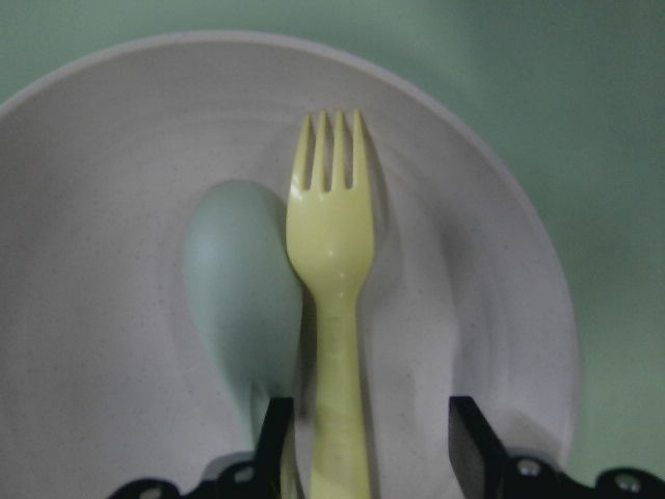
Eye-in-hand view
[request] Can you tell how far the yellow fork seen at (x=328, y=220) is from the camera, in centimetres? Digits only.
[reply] 13.8
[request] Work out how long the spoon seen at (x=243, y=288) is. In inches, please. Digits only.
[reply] 2.8
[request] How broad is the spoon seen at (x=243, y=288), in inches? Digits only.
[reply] 1.3
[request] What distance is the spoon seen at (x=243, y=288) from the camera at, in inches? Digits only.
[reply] 5.7
